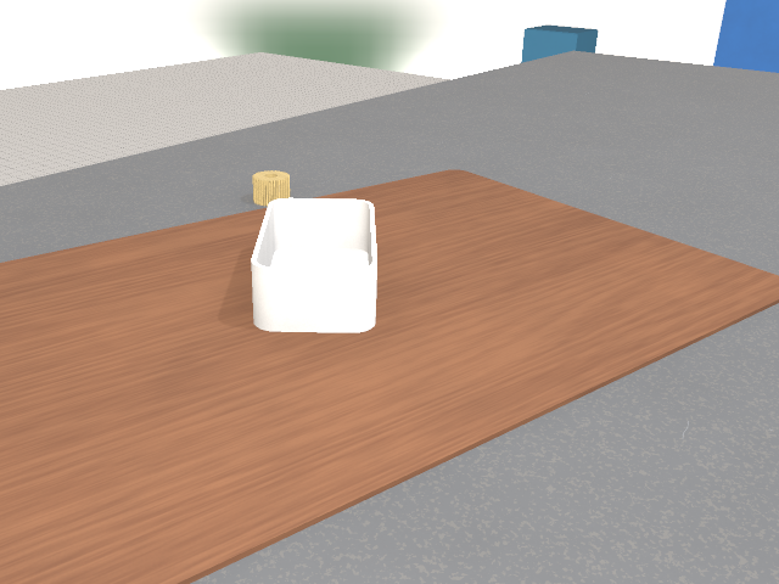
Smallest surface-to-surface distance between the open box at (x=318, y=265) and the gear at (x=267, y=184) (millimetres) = 94
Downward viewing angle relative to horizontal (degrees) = 25
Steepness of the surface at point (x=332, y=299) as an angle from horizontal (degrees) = 90
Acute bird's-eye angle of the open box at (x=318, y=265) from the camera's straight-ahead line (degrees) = 3
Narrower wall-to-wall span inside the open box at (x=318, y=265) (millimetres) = 58
